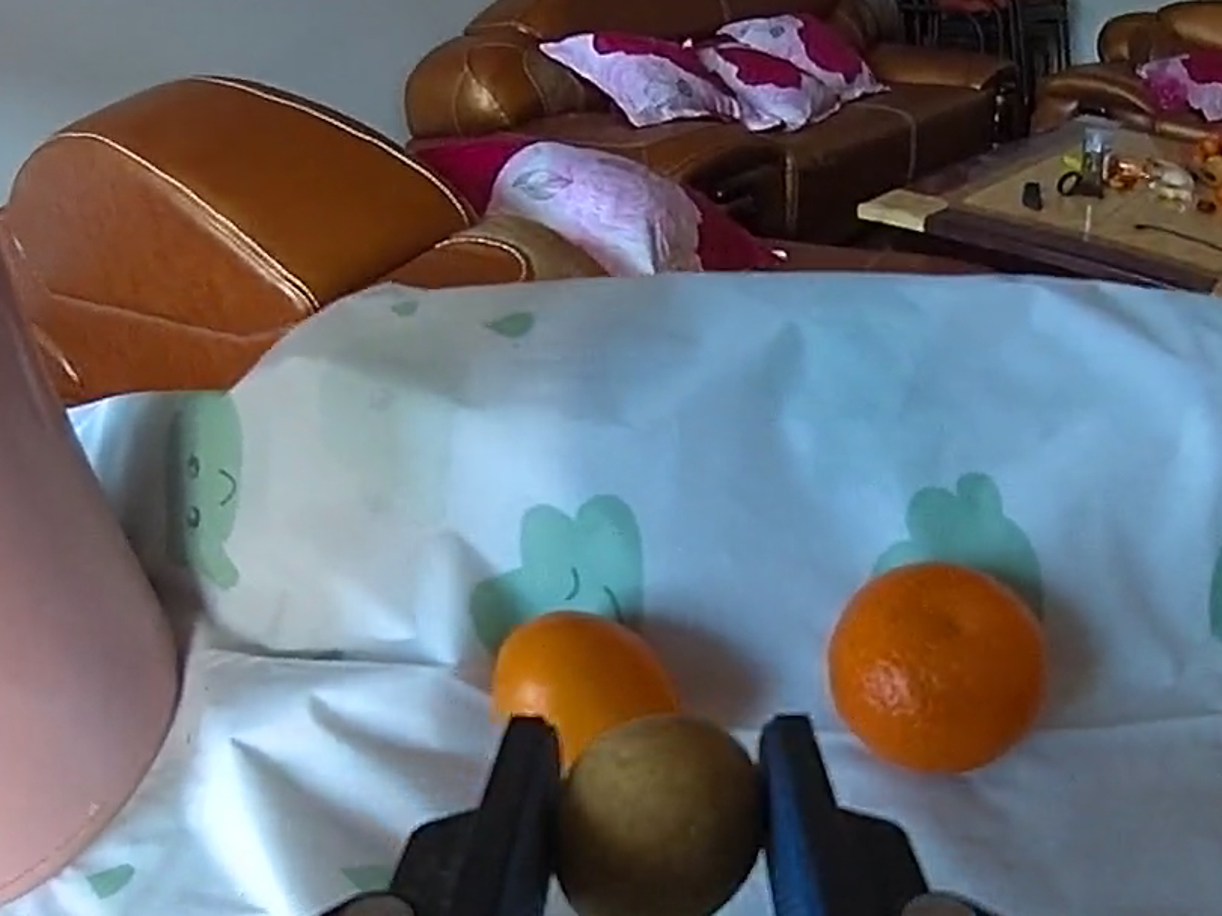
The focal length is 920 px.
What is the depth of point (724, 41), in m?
2.572
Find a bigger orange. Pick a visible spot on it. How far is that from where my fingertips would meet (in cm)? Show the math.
Where the fingertips would meet: pixel (652, 753), depth ≈ 13.1 cm
Bigger orange: pixel (934, 669), depth ≈ 17.5 cm
Ahead = object depth − fingertip depth = 17.5 − 13.1 = 4.4 cm
Right of the fingertips ≈ 5.6 cm
Down from the fingertips ≈ -0.4 cm
Distance = √(ahead² + right² + down²) = √(4.4² + 5.6² + (-0.4)²) = 7.1 cm
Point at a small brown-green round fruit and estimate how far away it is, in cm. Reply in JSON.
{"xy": [660, 827], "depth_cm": 10.3}
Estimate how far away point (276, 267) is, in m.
0.897
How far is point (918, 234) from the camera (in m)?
1.508
